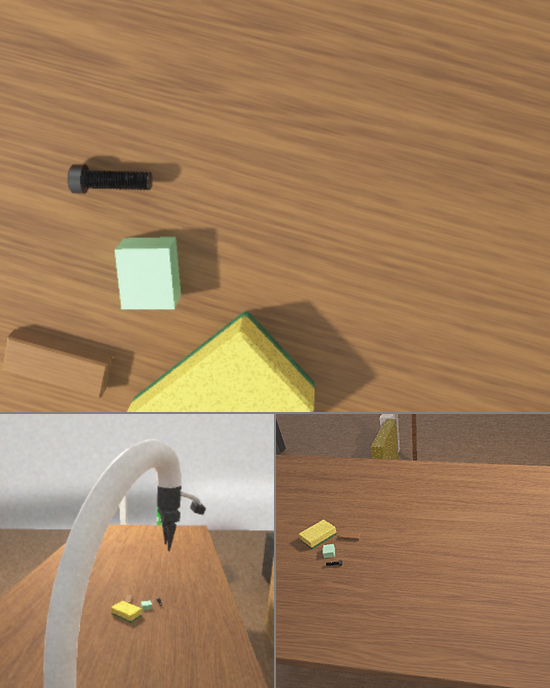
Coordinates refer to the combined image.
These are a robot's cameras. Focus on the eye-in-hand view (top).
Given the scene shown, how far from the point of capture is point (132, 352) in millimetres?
398

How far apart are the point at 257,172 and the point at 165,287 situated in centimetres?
7.7

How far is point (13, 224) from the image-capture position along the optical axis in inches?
14.96

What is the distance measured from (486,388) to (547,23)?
0.631 feet

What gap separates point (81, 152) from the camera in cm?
36.6

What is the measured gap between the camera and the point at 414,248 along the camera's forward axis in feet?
1.21

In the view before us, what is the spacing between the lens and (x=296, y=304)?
1.255ft

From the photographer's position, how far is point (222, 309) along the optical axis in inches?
15.20

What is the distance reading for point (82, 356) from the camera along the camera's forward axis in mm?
389

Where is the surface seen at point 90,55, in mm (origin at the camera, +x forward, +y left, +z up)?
(351, 93, 76)

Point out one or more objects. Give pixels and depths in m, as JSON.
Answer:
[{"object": "sponge", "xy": [220, 404], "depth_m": 0.371}, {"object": "block", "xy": [148, 273], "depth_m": 0.363}, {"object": "bolt", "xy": [105, 179], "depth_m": 0.358}]

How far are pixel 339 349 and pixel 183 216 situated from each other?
0.11 meters

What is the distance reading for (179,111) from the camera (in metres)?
0.36

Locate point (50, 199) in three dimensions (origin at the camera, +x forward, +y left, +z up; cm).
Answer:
(37.4, 12.1, 0.4)

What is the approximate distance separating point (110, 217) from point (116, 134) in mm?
46
